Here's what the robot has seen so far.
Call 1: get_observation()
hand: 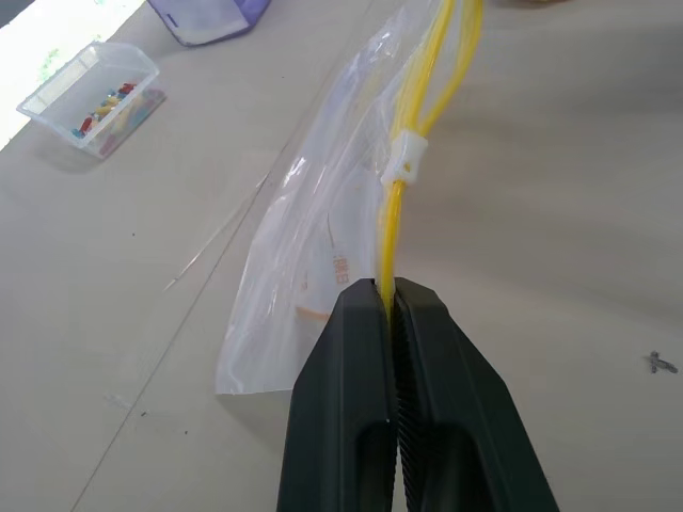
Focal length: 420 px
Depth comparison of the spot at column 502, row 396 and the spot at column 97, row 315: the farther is the spot at column 97, row 315.
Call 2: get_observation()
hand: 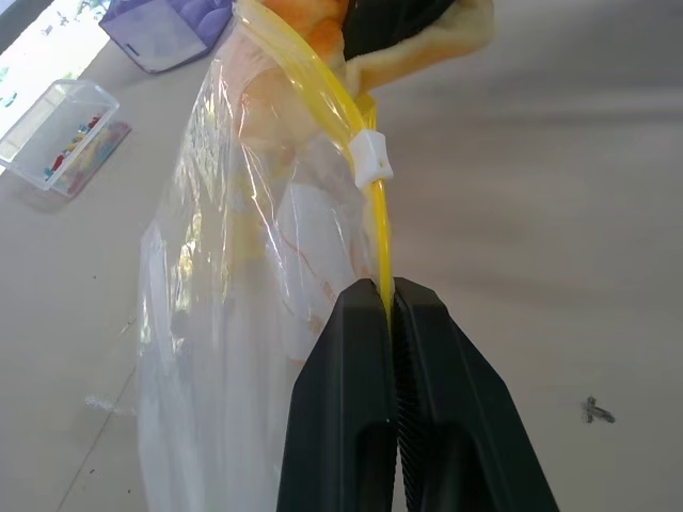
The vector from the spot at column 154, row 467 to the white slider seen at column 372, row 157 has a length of 7in.
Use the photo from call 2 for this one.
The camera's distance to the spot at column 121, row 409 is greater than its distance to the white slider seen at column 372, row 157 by 5in.
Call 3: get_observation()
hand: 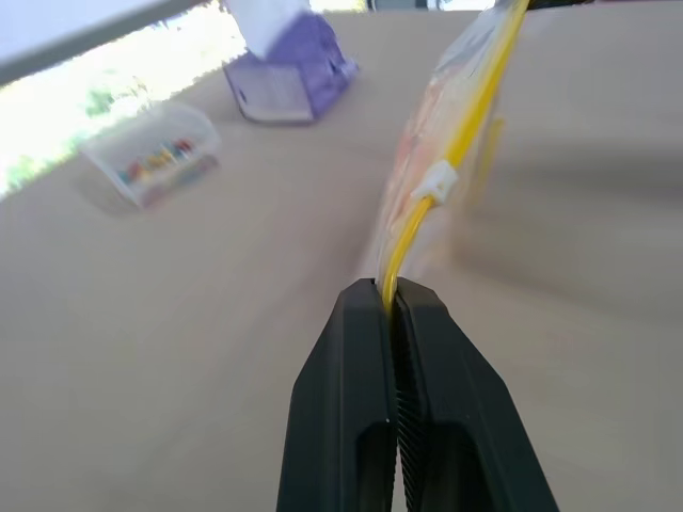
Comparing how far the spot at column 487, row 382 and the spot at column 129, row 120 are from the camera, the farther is the spot at column 129, row 120.
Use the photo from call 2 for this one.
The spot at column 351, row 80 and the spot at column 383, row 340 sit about 4in from each other.
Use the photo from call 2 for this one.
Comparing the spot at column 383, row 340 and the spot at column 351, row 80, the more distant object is the spot at column 351, row 80.
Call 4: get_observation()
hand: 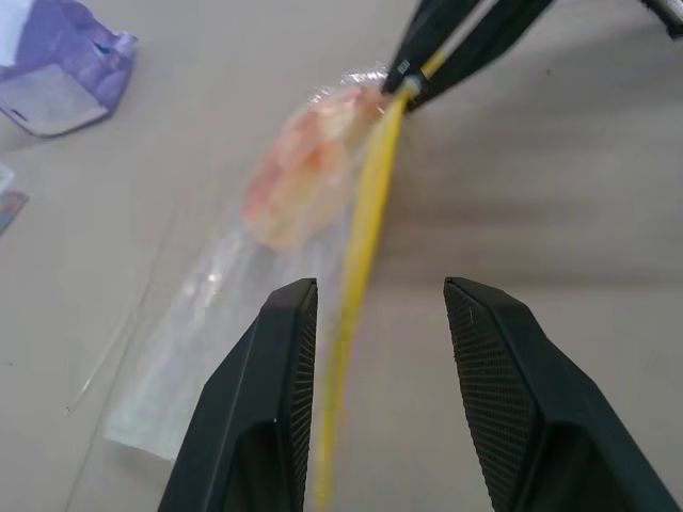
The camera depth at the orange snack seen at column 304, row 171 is 8in.
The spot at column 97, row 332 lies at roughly 10in from the camera.
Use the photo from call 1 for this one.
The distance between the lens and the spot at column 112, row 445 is 8in.
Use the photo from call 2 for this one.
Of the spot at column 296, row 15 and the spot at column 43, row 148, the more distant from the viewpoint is the spot at column 43, row 148.
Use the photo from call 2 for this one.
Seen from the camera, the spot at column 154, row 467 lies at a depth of 7in.
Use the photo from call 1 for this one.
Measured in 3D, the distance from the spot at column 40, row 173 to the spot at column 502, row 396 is 18in.
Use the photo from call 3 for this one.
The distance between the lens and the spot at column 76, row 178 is 17in.
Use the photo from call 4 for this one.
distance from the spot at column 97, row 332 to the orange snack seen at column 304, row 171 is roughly 6in
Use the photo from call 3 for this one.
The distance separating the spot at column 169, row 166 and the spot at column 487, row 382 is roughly 14in.
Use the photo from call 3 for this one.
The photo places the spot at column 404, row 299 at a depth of 3in.
